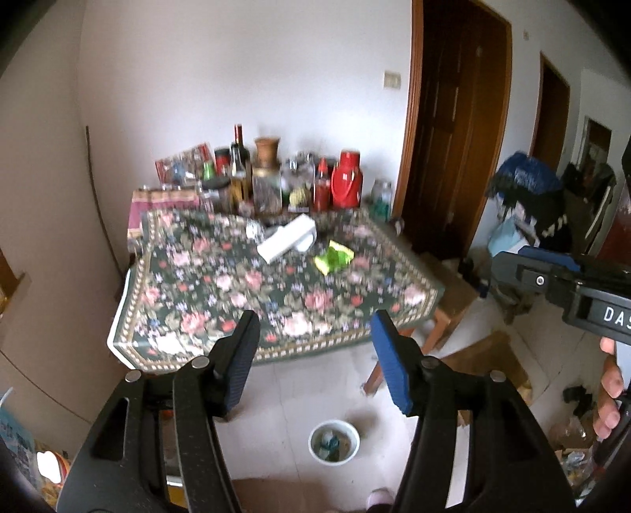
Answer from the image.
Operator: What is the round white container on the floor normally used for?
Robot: Holding trash.
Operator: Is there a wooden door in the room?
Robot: Yes, there is a brown wooden door.
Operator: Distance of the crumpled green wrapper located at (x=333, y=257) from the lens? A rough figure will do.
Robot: 58 cm
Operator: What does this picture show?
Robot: A gripper's open jaws face a cluttered table with a floral cloth in a white-walled room, with a small bin on the floor in front.
